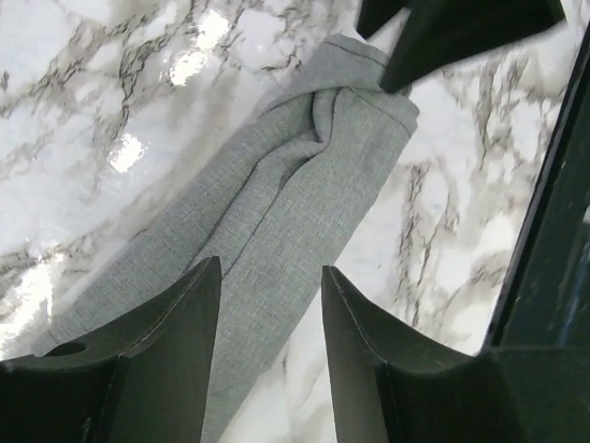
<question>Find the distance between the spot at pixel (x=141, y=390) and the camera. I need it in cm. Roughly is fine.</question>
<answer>Roughly 7 centimetres</answer>
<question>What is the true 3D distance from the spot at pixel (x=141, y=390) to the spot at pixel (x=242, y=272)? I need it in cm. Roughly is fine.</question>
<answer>Roughly 16 centimetres</answer>
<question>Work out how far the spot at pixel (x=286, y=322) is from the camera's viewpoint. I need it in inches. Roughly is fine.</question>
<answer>Roughly 9 inches</answer>
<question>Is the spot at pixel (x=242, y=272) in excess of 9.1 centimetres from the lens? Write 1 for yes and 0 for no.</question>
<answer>1</answer>
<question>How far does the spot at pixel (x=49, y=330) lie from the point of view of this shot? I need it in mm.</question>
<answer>Roughly 201 millimetres</answer>
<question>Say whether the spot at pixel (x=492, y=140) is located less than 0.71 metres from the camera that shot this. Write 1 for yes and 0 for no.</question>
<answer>1</answer>
